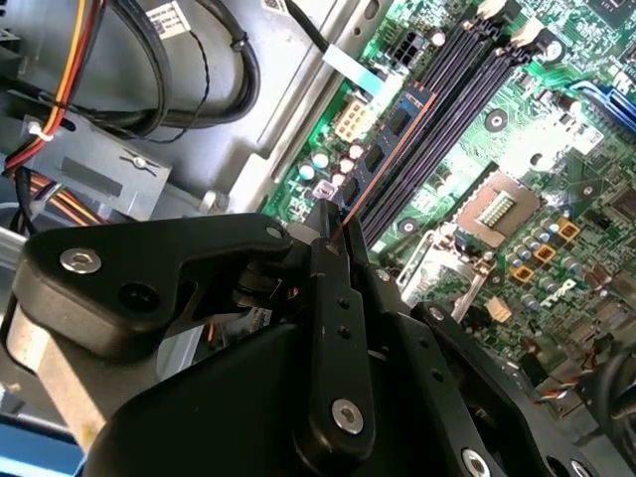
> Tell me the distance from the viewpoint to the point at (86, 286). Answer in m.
0.064 meters.
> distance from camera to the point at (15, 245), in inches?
5.3 inches.
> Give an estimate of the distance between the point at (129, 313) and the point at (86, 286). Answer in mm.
8 millimeters.
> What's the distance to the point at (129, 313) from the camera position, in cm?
6.3 centimeters.
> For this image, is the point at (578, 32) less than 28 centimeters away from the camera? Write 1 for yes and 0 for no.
1
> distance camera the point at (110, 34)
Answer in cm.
19.3 centimeters.
